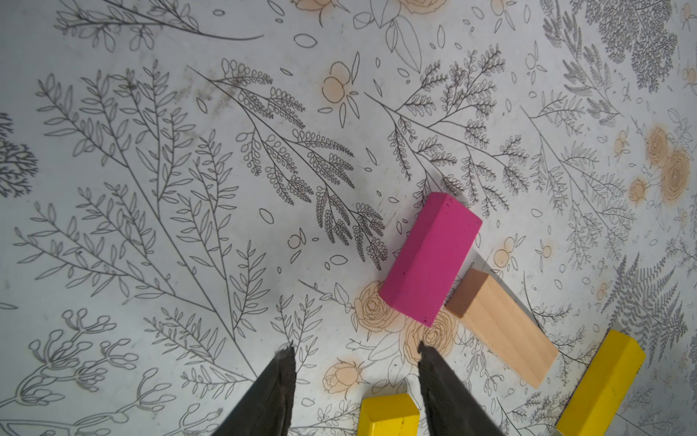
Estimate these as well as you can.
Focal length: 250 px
> Say whether the arm needs to shift left or right to align with the long yellow block near (608, 377).
Right
> What is the forward (approach-axis) distance from the jaw tips to the pink block near (436, 247)?
Around 4.2 cm
> Would the gripper still be short of the long yellow block near (608, 377) after advancing 10 cm in the direction it points?
No
> How far forward, along the gripper's axis, is the tan wood block near (482, 305) from the tips of the jaws?
Around 4.1 cm
> Where's the tan wood block near (482, 305) relative to the claw, left or right?
Right
> how far is the pink block near (436, 247) off the gripper centerline, left or right?
4.4 cm to the right
